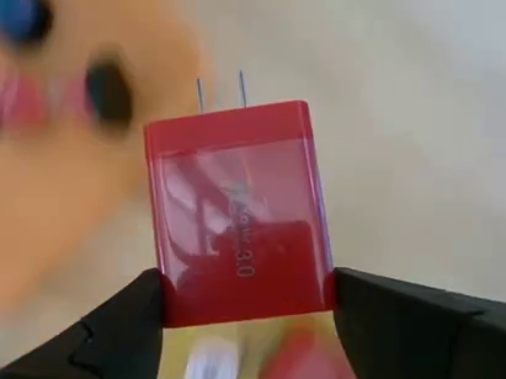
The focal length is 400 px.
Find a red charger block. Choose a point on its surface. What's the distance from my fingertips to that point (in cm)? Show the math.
Where the fingertips would meet: pixel (252, 288), depth ≈ 10.9 cm
Red charger block: pixel (236, 198), depth ≈ 10.3 cm
Ahead = object depth - fingertip depth = 10.3 - 10.9 = -0.6 cm
Right of the fingertips ≈ -0.5 cm
Down from the fingertips ≈ -2.4 cm
Total distance = √(ahead² + right² + down²) = √((-0.6)² + (-0.5)² + (-2.4)²) = 2.5 cm
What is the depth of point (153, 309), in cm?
8.7
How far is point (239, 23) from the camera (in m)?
0.248
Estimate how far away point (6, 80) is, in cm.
25.7
